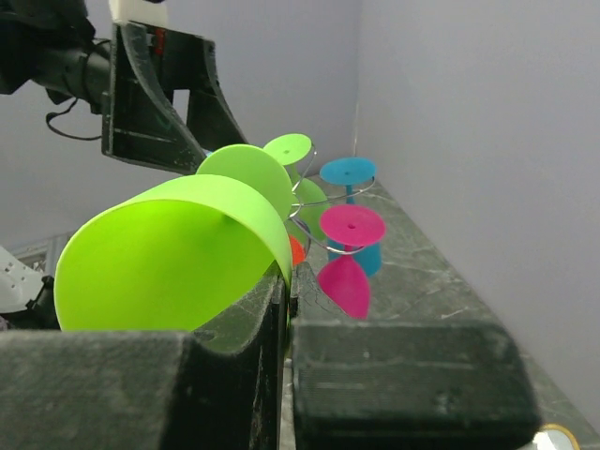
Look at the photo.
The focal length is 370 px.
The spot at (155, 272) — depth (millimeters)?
about 166 mm
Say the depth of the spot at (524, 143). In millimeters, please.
about 538 mm
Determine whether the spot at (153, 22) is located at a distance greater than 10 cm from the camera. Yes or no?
yes
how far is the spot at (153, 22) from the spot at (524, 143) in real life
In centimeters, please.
about 50.9 cm
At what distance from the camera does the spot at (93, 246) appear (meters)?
about 0.138 m
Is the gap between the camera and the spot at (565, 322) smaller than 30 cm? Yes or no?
no
